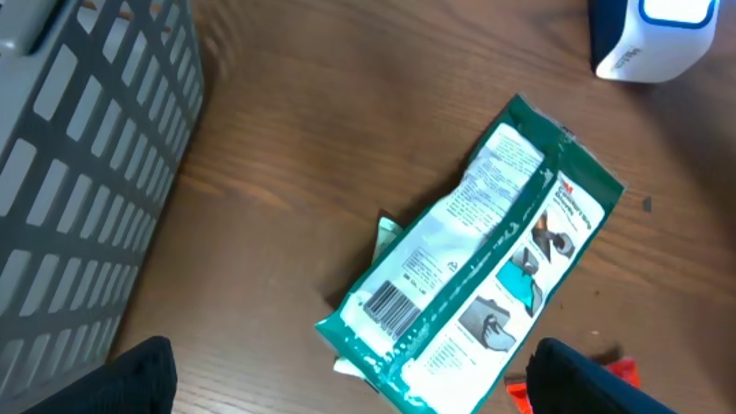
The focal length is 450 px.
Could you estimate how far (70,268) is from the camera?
0.202 metres

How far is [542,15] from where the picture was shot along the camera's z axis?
469 mm

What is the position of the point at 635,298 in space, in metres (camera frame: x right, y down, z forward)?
(0.249, 0.085, 0.422)

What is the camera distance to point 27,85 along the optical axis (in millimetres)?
131

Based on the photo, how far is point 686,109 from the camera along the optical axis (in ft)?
1.546

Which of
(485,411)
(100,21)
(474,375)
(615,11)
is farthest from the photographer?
(615,11)

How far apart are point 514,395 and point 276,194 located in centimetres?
27.0

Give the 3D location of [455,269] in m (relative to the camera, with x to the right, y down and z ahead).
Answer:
(0.070, 0.050, 0.359)

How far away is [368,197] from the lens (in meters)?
0.403

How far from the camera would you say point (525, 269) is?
1.216 ft

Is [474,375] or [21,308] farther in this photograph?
[474,375]

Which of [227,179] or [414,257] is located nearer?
[414,257]

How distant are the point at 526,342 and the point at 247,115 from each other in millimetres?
323

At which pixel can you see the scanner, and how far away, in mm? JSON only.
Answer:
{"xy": [658, 14], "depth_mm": 406}

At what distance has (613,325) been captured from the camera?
0.414 metres

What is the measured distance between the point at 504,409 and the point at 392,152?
0.246 m

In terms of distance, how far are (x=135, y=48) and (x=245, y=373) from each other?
10.37 inches

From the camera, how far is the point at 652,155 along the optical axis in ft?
1.491
